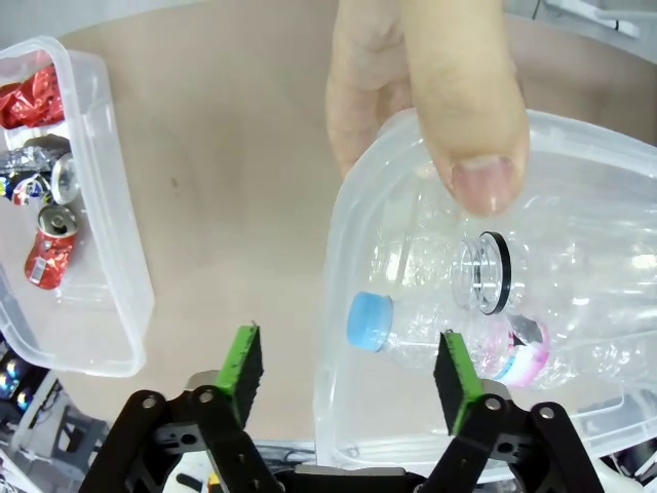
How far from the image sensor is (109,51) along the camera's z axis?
0.900ft

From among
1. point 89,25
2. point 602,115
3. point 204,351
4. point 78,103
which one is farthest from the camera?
point 204,351

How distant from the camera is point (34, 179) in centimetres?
29.5

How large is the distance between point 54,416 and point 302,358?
2.521 meters

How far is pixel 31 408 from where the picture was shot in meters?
1.223

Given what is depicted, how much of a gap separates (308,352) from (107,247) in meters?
0.275

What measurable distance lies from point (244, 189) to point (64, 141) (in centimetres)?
20.4

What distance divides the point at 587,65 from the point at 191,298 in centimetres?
50.5

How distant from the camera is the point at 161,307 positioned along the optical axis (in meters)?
0.414

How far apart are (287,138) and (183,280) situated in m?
0.200

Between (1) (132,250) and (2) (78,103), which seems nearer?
(2) (78,103)

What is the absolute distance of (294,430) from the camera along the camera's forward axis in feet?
1.768

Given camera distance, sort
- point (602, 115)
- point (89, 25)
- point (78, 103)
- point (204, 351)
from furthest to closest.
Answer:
point (204, 351), point (602, 115), point (89, 25), point (78, 103)

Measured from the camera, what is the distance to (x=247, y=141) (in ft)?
1.066

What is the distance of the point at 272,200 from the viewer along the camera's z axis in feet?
1.160

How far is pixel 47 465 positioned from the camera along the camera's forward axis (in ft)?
5.554

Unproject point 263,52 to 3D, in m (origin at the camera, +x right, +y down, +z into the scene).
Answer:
(-0.056, -0.171, 0.286)

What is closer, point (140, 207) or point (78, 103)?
point (78, 103)

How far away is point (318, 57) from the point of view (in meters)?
0.289

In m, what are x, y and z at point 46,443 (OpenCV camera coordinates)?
(-1.866, 1.266, 1.713)

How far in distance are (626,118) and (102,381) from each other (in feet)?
2.640

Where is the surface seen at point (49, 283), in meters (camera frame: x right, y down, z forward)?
(-0.328, 0.038, 0.351)

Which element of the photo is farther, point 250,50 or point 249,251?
point 249,251
